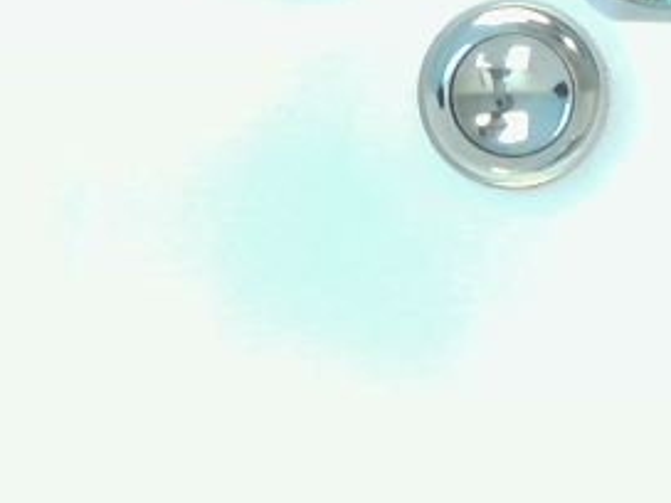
What's the range from the camera to the round chrome drain at (514, 89)? I need it in centimetres. Format: JSON
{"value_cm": 50.1}
Using depth, how far is the round chrome drain at (514, 89) from the surface at (119, 186)? I need it in centimetres. Format: JSON
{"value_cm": 13.7}
So how far away from us is the surface at (94, 181) in this picture? I need it in centimetres. Format: JSON
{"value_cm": 50.6}
